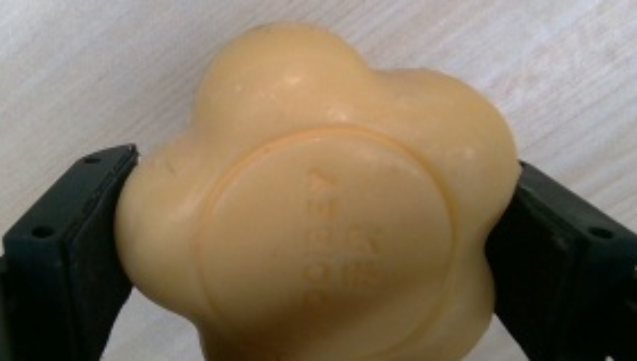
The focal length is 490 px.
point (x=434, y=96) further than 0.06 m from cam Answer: yep
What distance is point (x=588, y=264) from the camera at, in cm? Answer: 7.5 cm
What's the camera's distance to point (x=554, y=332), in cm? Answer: 7.9 cm
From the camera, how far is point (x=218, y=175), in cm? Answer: 7.3 cm
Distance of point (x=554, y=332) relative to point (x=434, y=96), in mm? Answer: 41 mm
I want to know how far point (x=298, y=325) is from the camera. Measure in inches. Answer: 3.1 in
